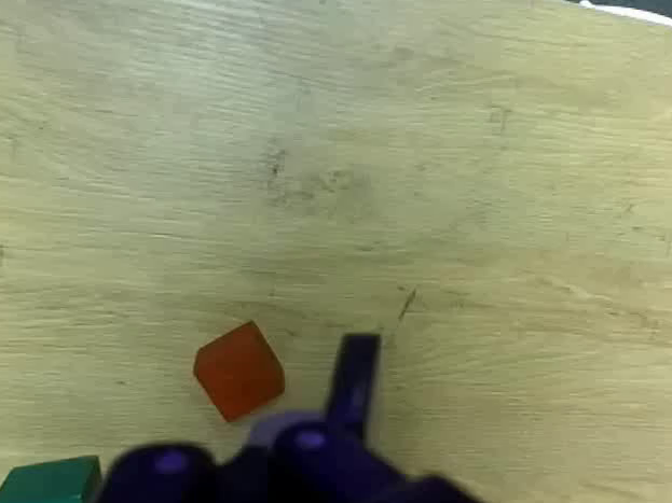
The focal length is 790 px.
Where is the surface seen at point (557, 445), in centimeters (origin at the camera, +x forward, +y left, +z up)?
(55.4, -16.1, -14.1)

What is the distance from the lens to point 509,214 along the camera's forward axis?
517mm

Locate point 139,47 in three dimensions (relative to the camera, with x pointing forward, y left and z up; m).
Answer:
(0.462, 0.107, 0.112)

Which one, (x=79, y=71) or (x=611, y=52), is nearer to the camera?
(x=79, y=71)

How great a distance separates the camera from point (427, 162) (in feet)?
1.648

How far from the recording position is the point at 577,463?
556mm

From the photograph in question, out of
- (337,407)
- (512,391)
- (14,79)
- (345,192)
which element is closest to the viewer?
(337,407)

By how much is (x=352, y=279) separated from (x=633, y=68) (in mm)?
231

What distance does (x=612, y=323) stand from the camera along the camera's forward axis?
0.543m

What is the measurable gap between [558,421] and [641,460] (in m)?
0.079

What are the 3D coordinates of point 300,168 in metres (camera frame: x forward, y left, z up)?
(0.489, 0.020, 0.050)

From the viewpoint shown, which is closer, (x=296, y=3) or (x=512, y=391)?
(x=296, y=3)

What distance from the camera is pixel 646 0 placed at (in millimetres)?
1427

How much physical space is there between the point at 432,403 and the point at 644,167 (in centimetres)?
21.7

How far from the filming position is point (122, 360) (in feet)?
1.619

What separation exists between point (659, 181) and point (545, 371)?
0.153m

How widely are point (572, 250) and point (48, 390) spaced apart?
0.345m

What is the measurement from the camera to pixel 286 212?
0.492 meters

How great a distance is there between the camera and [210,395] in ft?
1.655

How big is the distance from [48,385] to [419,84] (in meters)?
0.288

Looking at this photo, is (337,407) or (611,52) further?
(611,52)

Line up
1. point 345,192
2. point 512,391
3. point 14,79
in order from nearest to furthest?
point 14,79
point 345,192
point 512,391

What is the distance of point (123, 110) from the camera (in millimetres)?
465
